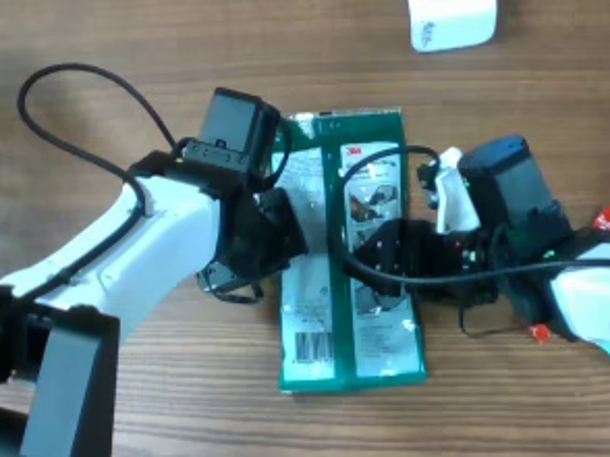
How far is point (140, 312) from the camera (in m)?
0.561
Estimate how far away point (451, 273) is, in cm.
81.1
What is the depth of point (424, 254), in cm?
81.0
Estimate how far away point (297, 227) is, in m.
0.832
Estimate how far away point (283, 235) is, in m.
0.832
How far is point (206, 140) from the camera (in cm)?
72.4
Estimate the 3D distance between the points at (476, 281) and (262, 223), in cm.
18.6
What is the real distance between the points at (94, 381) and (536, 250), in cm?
38.8
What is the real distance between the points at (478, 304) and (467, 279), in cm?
6.4
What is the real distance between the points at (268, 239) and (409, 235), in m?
0.121
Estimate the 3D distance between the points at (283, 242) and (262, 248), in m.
0.032
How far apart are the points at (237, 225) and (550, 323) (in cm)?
24.4
